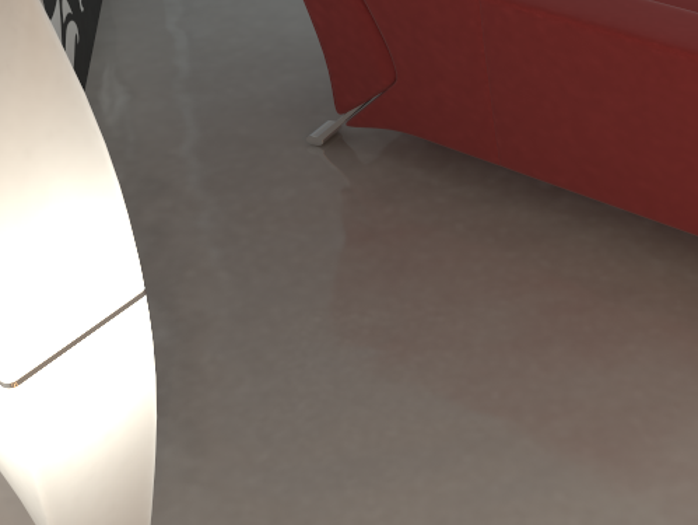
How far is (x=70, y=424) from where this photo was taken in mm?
1682

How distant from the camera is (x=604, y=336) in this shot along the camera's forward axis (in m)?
3.05

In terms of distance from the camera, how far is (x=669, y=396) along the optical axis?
289cm

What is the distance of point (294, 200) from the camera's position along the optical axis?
3551mm

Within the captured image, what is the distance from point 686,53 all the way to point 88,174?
62.9 inches

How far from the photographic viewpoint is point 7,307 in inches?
59.1

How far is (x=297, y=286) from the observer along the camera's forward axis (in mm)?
3268

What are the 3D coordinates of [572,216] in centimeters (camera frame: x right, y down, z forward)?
(62, -13, 342)

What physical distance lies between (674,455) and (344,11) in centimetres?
140

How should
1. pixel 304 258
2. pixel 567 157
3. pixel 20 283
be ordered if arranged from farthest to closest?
1. pixel 304 258
2. pixel 567 157
3. pixel 20 283

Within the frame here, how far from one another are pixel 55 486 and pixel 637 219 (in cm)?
209

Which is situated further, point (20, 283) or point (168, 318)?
point (168, 318)

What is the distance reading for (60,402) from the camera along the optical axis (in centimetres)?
164

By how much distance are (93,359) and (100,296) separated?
0.09 metres

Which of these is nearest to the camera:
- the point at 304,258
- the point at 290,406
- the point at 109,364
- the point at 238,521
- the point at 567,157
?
the point at 109,364

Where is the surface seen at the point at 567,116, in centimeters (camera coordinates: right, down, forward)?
(54, -36, 303)

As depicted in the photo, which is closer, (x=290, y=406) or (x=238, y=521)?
(x=238, y=521)

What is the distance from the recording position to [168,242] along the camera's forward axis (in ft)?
11.3

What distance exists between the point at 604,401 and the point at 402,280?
645 millimetres

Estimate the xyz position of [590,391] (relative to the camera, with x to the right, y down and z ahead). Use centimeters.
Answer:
(57, 30, 292)

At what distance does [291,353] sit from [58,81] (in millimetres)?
1719

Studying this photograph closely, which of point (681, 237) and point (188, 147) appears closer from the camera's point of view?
point (681, 237)

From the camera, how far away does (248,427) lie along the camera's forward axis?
9.53 feet
